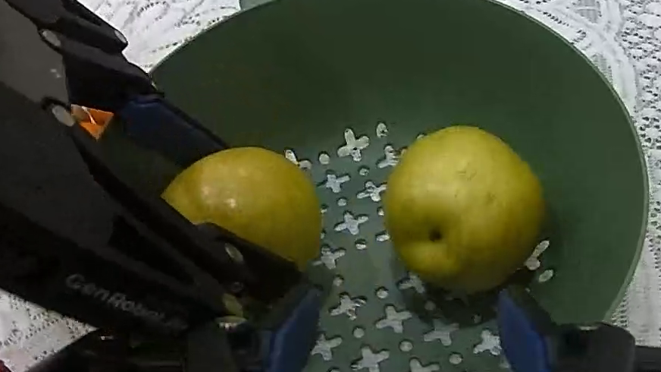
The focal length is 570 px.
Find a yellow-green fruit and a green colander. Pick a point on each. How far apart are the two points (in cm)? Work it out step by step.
Yellow-green fruit: at (462, 198), depth: about 19.8 cm
Green colander: at (335, 75), depth: about 27.2 cm
Offset in the image plane: about 7.7 cm
Depth offset = 27.2 - 19.8 = 7.4 cm
Distance = sqrt(offset in the image plane^2 + depth offset^2) = sqrt(7.7^2 + 7.4^2) = 10.7 cm
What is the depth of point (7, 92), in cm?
11.0
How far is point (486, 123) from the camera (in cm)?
26.3
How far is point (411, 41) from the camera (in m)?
0.26
